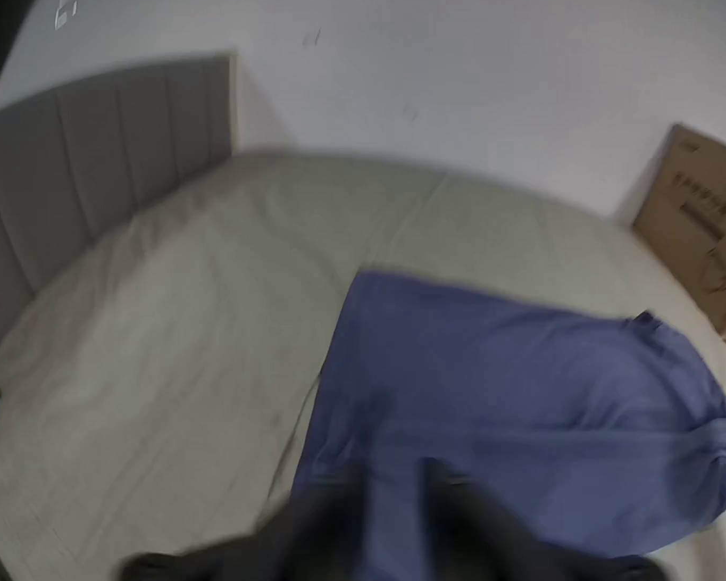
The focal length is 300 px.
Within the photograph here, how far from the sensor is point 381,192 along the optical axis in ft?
2.347

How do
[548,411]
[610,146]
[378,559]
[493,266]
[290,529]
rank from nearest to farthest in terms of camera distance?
1. [290,529]
2. [378,559]
3. [548,411]
4. [493,266]
5. [610,146]

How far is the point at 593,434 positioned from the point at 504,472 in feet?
0.411

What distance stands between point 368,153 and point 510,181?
483 mm

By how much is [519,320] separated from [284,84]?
97.5 centimetres

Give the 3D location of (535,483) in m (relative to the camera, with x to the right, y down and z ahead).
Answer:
(0.148, 0.166, 0.195)

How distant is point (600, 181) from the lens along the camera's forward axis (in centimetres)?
80.9

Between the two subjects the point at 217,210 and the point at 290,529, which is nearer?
the point at 290,529

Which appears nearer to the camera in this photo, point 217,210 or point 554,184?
point 217,210

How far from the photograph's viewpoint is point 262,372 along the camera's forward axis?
0.278 meters

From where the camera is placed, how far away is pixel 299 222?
0.546 m

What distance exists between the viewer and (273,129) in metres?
0.929

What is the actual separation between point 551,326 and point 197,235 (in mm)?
599

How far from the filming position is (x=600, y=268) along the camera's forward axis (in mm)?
536

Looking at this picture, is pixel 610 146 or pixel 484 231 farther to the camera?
pixel 610 146

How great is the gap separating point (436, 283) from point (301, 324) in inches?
7.78

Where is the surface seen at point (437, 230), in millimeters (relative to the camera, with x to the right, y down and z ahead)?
(140, -118, 563)

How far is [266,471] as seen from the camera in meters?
0.202

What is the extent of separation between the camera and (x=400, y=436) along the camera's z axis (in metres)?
0.234

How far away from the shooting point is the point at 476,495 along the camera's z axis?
7.0 centimetres

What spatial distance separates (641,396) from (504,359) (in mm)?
220

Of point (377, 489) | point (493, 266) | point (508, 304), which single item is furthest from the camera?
point (493, 266)

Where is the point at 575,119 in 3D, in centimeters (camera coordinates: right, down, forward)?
(65.7, -58.7, 72.0)
